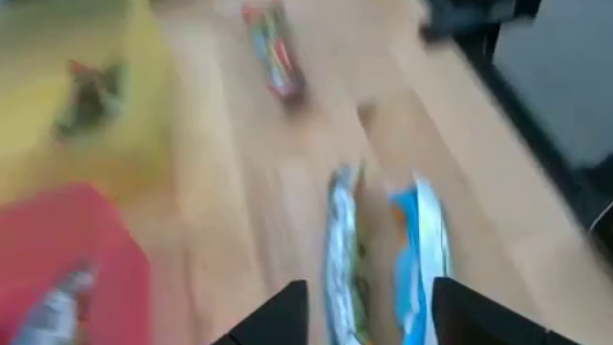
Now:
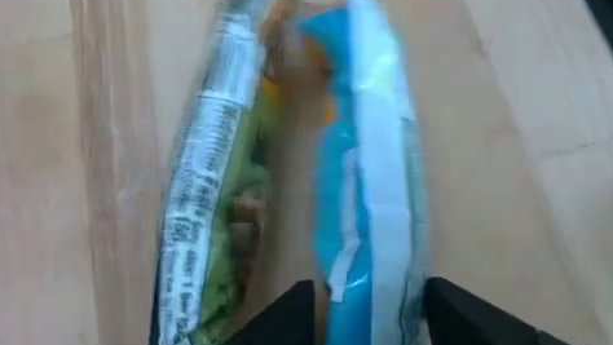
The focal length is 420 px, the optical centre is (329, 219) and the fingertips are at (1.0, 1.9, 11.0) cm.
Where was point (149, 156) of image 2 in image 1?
[294, 261]
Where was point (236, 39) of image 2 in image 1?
[340, 198]
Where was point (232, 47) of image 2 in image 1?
[339, 203]
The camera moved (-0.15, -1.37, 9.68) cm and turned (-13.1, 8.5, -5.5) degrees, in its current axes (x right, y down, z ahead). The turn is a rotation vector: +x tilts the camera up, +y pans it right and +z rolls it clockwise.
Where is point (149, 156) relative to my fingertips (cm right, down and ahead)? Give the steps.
Match in image 1: (294, 261)
Lens distortion: small
With the camera's turn undone = (294, 261) rotated by (13.1, -8.5, 5.5) degrees = (230, 158)
Disparity in x = 230 − 149 = 81 px
Pixels from centre = 230 − 329 = -99 px
Depth = (focal length × move right − pixels from centre × move ahead) ÷ disparity = (420 × (-0.15) − (-99) × 9.68) ÷ 81 = (-63 − (-958.32)) ÷ 81 = 895.32 ÷ 81 = 11.1 cm
Right of the camera = (x − centre x) × depth ÷ focal length = (149 − 329) × 11.1 ÷ 420 = -4.8 cm
Down from the camera = (y − centre y) × depth ÷ focal length = (156 − 219) × 11.1 ÷ 420 = -1.7 cm
Offset = (right, down, depth) − fingertips = (-4.8, -1.7, 11.1) − (1.0, 1.9, 11.0) = (-5.8, -3.6, 0.1) cm
Would closing now pinch that exact spot? no
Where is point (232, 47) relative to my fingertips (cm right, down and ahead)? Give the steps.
Match in image 1: (339, 203)
Lens distortion: small
With the camera's turn undone = (339, 203) rotated by (13.1, -8.5, 5.5) degrees = (282, 102)
Disparity in y = 102 − 47 = 55 px
Pixels from centre = 102 − 219 = -117 px
Depth = (focal length × move down − pixels from centre × move ahead) ÷ disparity = (420 × (-1.37) − (-117) × 9.68) ÷ 55 = (-575.4 − (-1132.56)) ÷ 55 = 557.16 ÷ 55 = 10.1 cm
Right of the camera = (x − centre x) × depth ÷ focal length = (232 − 329) × 10.1 ÷ 420 = -2.3 cm
Down from the camera = (y − centre y) × depth ÷ focal length = (47 − 219) × 10.1 ÷ 420 = -4.1 cm
Offset = (right, down, depth) − fingertips = (-2.3, -4.1, 10.1) − (1.0, 1.9, 11.0) = (-3.3, -6.0, -0.9) cm
Would closing now pinch that exact spot? no
